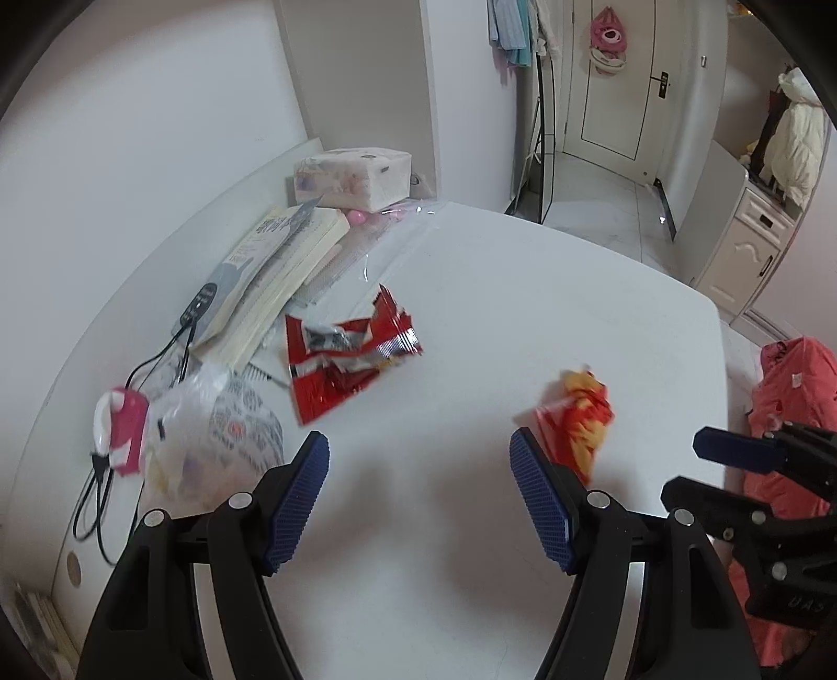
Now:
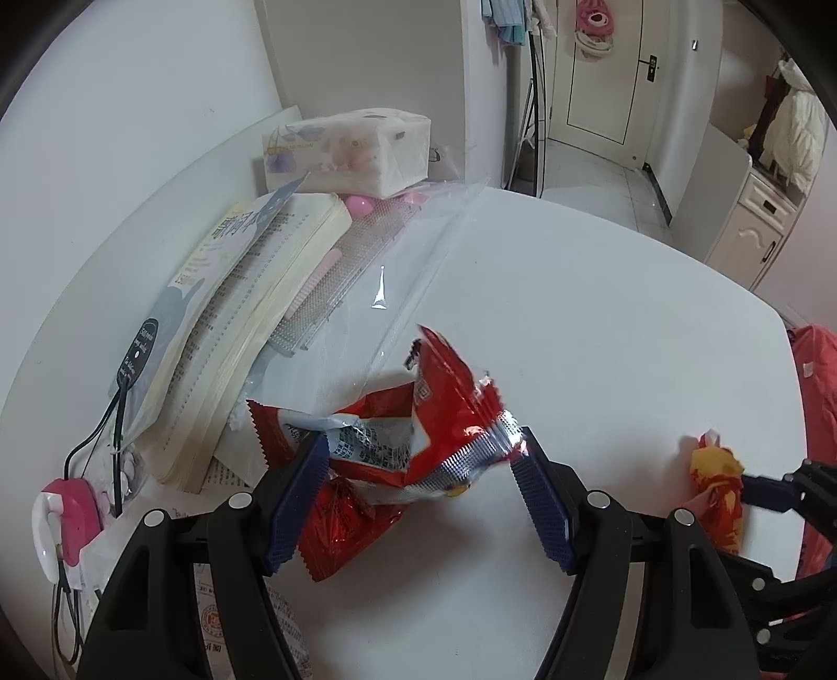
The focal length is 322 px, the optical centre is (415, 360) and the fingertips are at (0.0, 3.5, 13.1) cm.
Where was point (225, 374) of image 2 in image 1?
[263, 314]
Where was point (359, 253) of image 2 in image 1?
[353, 248]
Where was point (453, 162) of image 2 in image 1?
[428, 185]
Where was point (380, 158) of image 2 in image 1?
[369, 186]
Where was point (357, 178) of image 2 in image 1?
[355, 198]
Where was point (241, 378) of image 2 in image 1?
[272, 319]
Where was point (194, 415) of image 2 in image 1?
[240, 336]
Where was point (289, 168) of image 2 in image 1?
[311, 188]
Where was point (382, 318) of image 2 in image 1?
[363, 286]
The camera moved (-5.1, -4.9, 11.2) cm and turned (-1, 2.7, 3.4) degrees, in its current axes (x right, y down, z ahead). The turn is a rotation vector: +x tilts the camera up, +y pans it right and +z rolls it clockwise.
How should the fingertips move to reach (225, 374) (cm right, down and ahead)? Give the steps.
Same point in image 1: (263, 314)
Lens distortion: too large to triangulate
Depth ≈ 15.5 cm
Right of the camera ≈ -10.5 cm
Down from the camera ≈ 0.8 cm
From the fingertips = (right, down, depth) − fingertips = (-10.5, 0.8, 15.5) − (0.0, 3.5, 13.1) = (-10.5, -2.7, 2.4) cm
Between the fingers? no
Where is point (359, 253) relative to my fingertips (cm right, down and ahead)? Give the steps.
Same point in image 1: (353, 248)
Lens distortion: too large to triangulate
Depth ≈ 21.7 cm
Right of the camera ≈ -4.0 cm
Down from the camera ≈ -7.5 cm
From the fingertips = (right, down, depth) − fingertips = (-4.0, -7.5, 21.7) − (0.0, 3.5, 13.1) = (-4.0, -11.0, 8.6) cm
Between the fingers? no
